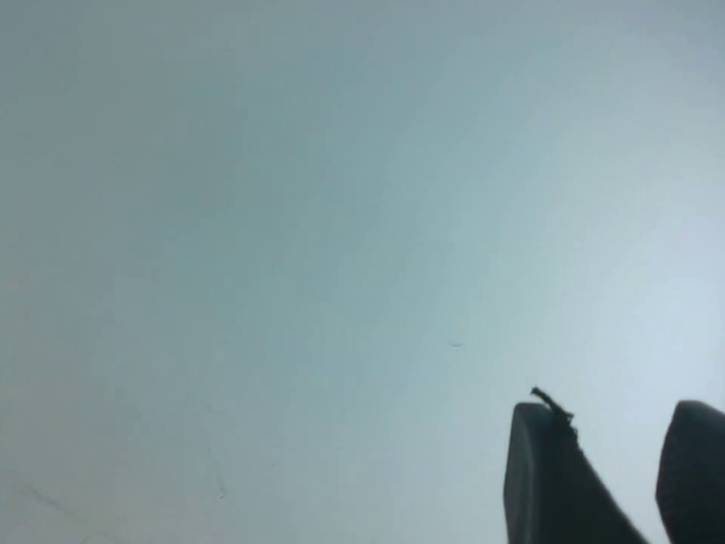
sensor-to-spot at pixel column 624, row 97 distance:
27.9 inches.
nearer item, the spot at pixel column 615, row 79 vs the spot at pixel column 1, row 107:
The spot at pixel column 1, row 107.
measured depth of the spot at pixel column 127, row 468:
25.9 inches.
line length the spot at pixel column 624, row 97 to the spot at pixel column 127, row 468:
24.5 inches.
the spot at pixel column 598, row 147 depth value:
28.1 inches.
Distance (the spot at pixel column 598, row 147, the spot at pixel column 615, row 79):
2.7 inches.
